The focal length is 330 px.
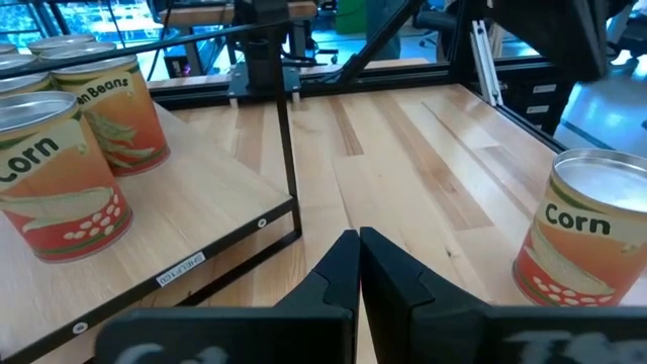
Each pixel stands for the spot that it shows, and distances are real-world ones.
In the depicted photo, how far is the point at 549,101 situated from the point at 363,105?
1.274 ft

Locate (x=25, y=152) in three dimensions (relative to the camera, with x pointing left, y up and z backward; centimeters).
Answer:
(17.0, 1.9, -18.3)

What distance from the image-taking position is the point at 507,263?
0.268 meters

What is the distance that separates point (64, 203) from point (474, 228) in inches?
12.59

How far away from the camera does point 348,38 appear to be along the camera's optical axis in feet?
11.475

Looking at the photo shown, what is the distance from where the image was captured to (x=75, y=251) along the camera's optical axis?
8.74 inches

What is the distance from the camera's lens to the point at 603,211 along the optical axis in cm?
17.7

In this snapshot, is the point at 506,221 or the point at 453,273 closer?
the point at 453,273

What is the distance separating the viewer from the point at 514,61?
619mm

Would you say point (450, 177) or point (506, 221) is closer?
point (506, 221)

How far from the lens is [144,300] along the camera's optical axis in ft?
0.823

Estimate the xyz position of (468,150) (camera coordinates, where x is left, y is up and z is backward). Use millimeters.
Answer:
(-180, 45, -416)

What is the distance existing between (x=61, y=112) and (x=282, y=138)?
136 mm

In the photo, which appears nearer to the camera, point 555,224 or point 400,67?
point 555,224

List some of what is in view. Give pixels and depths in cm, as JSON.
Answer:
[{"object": "lone can", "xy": [586, 232], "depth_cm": 18.7}]

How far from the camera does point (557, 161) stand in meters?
0.210

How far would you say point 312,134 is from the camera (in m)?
0.465

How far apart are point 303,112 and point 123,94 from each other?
0.287 meters
